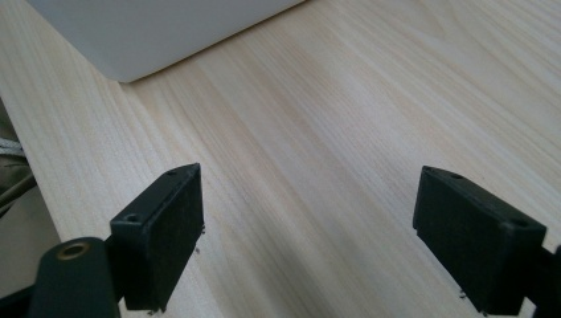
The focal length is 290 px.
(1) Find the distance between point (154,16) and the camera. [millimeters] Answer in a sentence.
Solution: The range from the camera to point (154,16) is 136 millimeters.
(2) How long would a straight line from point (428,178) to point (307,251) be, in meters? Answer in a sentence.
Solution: As the crow flies, point (428,178) to point (307,251) is 0.065 meters.
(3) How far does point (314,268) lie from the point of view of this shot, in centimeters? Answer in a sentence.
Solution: Looking through the camera, point (314,268) is about 13.0 centimeters away.
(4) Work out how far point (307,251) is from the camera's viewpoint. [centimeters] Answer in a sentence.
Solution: From where the picture was taken, point (307,251) is about 13.3 centimeters away.
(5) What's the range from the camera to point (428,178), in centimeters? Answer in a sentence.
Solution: In camera coordinates, point (428,178) has a depth of 9.2 centimeters.
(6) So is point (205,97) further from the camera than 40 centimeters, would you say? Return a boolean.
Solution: False
